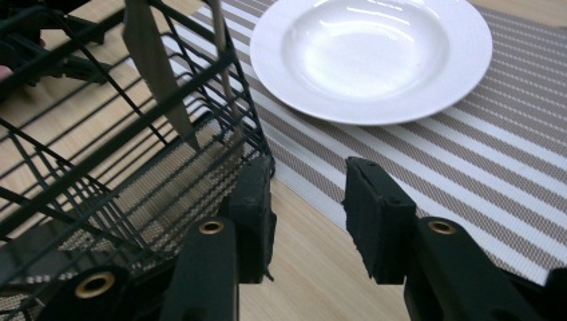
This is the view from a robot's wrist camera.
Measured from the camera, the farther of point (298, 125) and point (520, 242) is point (298, 125).
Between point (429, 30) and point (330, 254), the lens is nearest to point (330, 254).
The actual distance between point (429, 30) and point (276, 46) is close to 14.9 centimetres.
